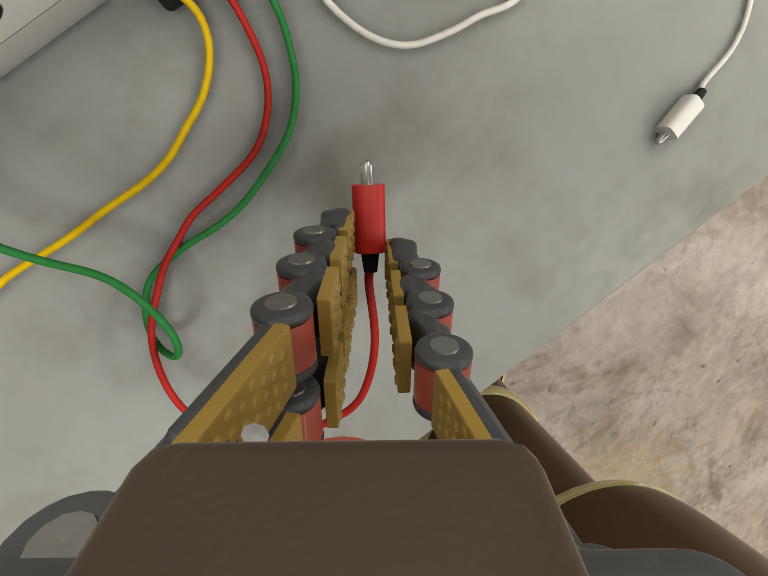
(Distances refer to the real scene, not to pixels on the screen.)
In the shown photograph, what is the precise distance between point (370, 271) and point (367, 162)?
1.77 inches

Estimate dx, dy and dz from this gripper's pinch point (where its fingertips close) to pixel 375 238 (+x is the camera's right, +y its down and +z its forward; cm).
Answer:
(0.2, -1.6, 0.7)

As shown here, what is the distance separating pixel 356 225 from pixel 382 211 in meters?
0.01

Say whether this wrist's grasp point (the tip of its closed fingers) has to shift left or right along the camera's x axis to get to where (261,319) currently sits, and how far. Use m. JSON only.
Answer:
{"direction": "left", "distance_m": 0.022}

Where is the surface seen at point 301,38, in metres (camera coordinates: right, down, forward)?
(-0.046, -0.139, 0.238)

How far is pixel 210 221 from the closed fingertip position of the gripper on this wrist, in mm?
134

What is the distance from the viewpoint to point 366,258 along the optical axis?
0.18m

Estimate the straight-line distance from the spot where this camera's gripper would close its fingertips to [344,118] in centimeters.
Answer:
13.1

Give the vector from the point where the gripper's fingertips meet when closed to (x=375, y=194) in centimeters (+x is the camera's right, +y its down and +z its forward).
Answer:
(0.2, -3.3, 0.2)

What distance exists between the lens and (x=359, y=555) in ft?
0.08

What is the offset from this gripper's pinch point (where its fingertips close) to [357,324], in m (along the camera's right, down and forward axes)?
(-0.013, 0.030, 0.127)

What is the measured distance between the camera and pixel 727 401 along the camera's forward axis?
5.684ft

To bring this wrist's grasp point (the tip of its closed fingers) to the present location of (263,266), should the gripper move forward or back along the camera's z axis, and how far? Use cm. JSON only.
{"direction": "forward", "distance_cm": 10.0}

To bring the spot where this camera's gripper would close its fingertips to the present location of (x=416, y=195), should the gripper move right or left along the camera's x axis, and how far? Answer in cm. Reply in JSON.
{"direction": "right", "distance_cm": 2.7}

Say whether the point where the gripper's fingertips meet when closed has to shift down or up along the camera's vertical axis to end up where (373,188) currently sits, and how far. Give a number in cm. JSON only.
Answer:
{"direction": "up", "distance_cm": 3.5}

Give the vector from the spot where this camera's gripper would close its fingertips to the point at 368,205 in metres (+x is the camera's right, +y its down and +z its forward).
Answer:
(-0.001, -0.029, 0.003)

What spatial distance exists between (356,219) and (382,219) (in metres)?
0.01

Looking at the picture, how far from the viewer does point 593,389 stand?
154.4 centimetres

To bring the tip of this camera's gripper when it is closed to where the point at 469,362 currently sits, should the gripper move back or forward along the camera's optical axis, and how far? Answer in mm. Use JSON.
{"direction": "back", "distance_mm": 64}

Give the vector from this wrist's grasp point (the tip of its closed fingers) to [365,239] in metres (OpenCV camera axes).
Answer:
(-0.002, -0.015, 0.007)
